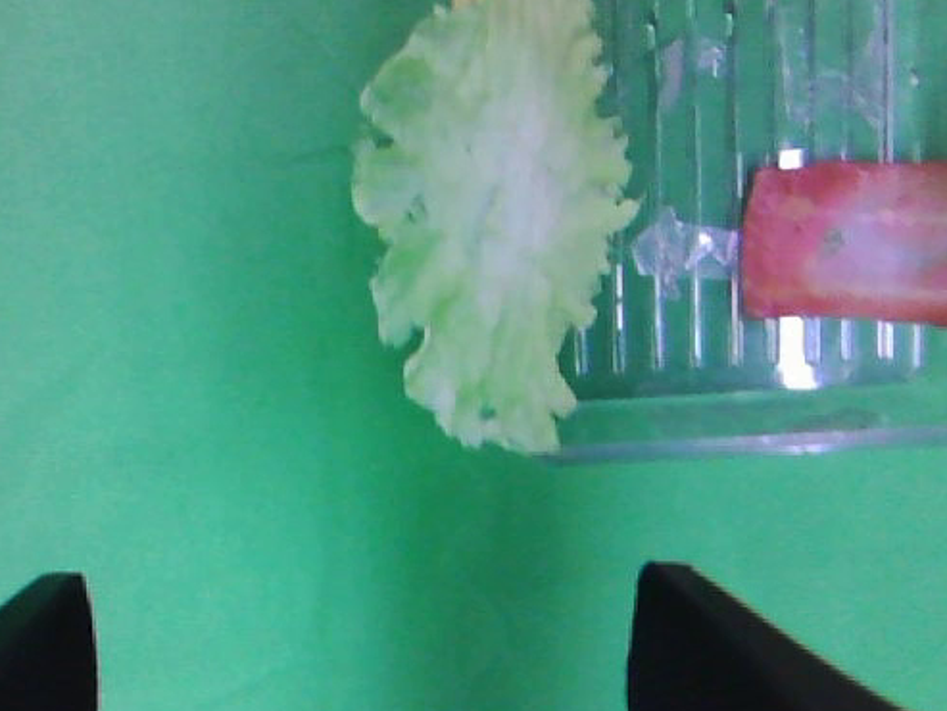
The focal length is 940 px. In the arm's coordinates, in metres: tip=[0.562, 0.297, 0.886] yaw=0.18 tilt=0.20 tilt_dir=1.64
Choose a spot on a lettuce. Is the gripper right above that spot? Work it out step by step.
Lettuce: pixel (488, 160)
Spot straight below the gripper: (336, 409)
Gap right in the image: about 0.030 m
Gap up in the image: about 0.066 m
Image right, in the arm's axes = (cos(yaw), sin(yaw)) = (cos(0.18), sin(0.18)) = (0.984, 0.179)
Image up, in the arm's axes = (-sin(yaw), cos(yaw)) = (-0.179, 0.984)
Move = gap right * image right + gap up * image up = 0.030 * (0.984, 0.179) + 0.066 * (-0.179, 0.984) = (0.018, 0.070) m
Goal = tip + move = (0.562, 0.297) + (0.018, 0.070) = (0.580, 0.367) m
Distance to move = sqrt(0.018^2 + 0.070^2) = 0.072 m
Lined up (within 0.02 m)? 0.072 >= 0.02, so no
